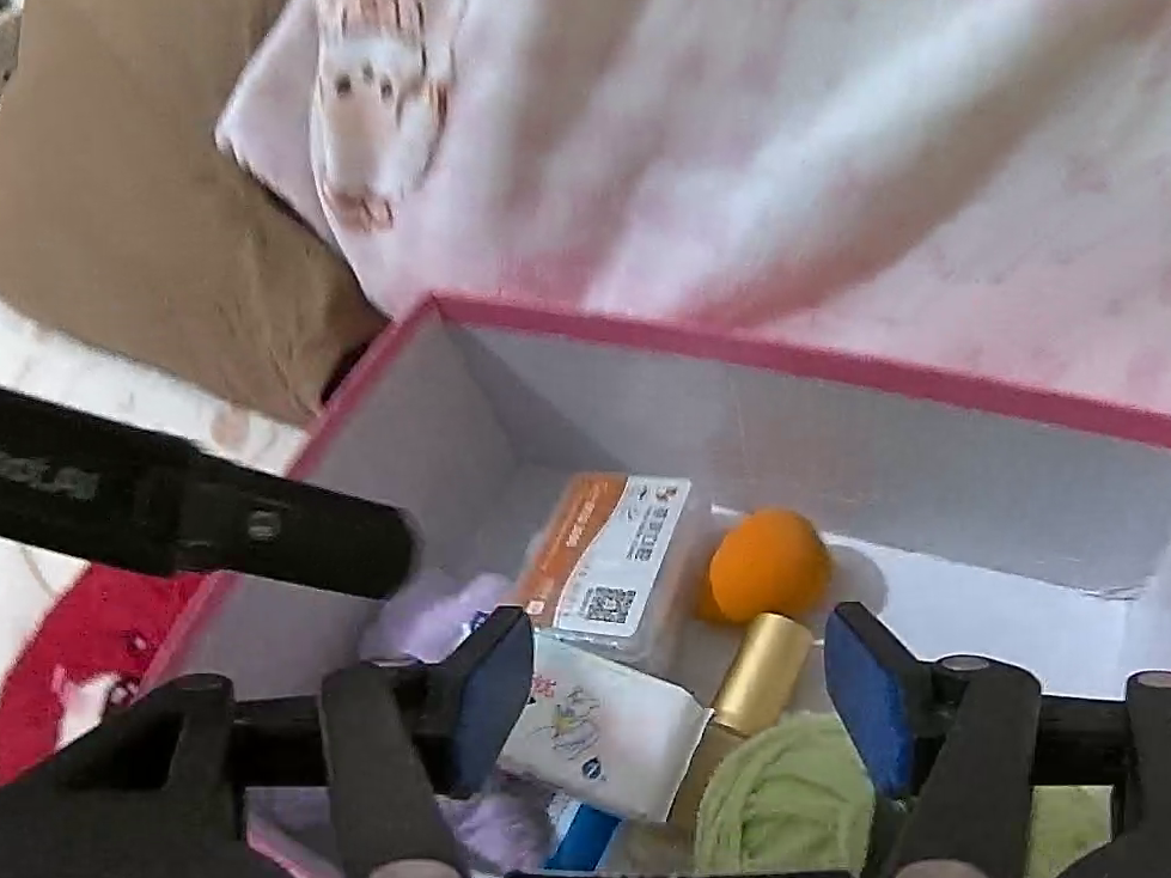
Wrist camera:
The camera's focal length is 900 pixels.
The breadth of the orange ball is about 4.3 cm.
Measured from the camera, the closer of the brown pillow and the orange ball is the orange ball.
The estimated depth of the pink box from the camera is 29.5 cm.
